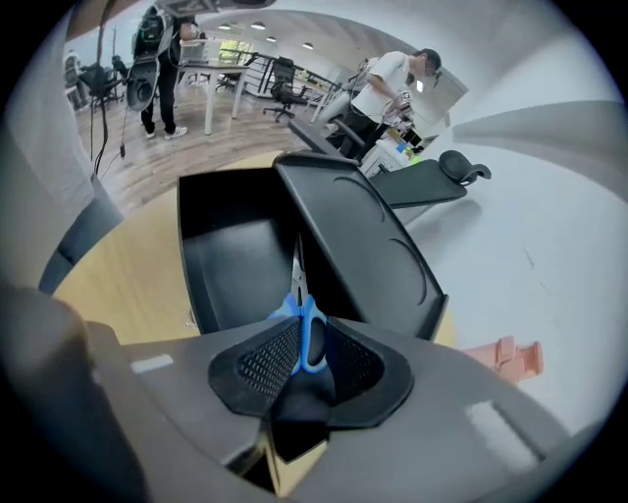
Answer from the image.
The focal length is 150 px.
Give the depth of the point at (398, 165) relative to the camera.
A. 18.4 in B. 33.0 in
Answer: B. 33.0 in
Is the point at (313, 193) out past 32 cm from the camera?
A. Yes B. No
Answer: B. No
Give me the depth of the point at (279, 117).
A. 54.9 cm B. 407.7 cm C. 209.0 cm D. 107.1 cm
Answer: C. 209.0 cm
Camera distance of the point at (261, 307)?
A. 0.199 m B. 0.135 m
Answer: B. 0.135 m
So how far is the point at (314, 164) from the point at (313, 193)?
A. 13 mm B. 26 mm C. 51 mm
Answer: C. 51 mm
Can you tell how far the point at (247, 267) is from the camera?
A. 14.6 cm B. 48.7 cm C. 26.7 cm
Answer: A. 14.6 cm
